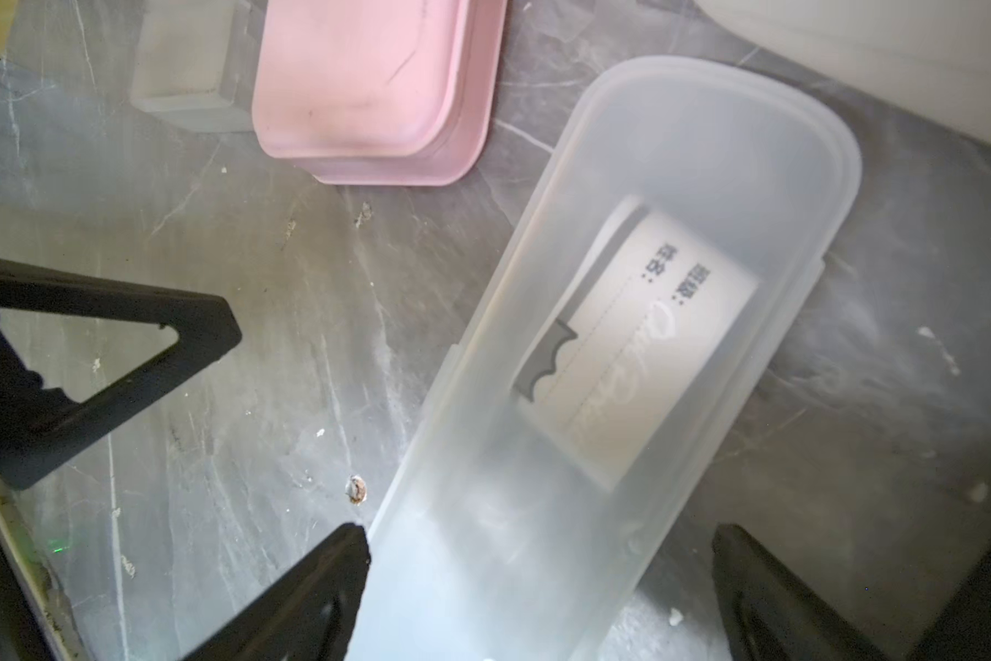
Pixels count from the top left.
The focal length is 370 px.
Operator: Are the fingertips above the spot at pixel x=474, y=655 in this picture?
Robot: Yes.
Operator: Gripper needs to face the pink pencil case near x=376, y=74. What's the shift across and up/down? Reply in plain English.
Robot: The offset is 5.4 cm to the left and 10.5 cm up.
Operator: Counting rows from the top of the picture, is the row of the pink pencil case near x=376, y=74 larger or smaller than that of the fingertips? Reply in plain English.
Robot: The row number is smaller for the pink pencil case near x=376, y=74.
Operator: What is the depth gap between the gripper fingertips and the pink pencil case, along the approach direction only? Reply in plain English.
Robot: The pink pencil case is 8.9 cm ahead.
